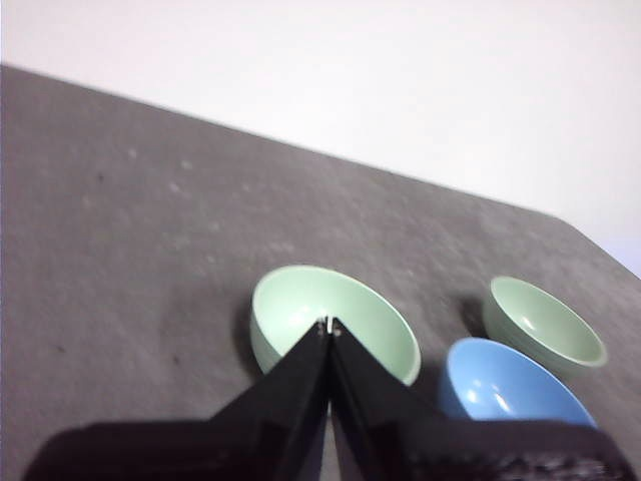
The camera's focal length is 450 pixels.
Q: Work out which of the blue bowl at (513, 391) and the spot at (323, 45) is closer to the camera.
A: the blue bowl at (513, 391)
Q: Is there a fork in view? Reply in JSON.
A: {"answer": "no"}
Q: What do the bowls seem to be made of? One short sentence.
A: They seem to be made of smooth plastic.
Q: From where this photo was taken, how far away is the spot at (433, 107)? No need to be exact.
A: 85 cm
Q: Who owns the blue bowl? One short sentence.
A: The photo can't show who owns the blue bowl.
